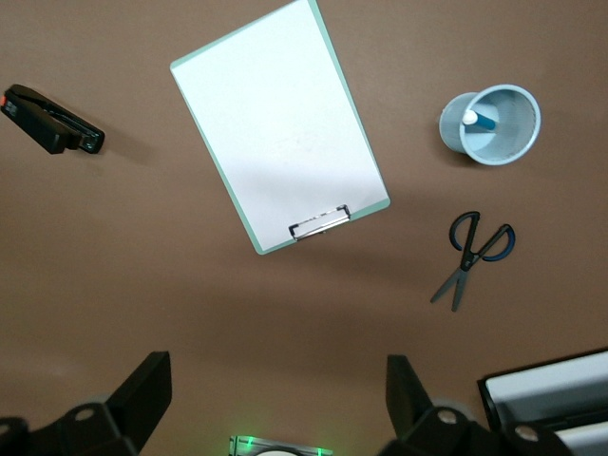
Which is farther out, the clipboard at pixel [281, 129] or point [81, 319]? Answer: point [81, 319]
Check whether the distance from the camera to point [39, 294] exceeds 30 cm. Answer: Yes
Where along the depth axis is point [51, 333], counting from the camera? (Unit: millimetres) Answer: 659
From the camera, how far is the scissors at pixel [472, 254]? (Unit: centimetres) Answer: 55.7
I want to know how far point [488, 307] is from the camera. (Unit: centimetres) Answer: 58.2
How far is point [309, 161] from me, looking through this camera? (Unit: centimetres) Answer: 54.0
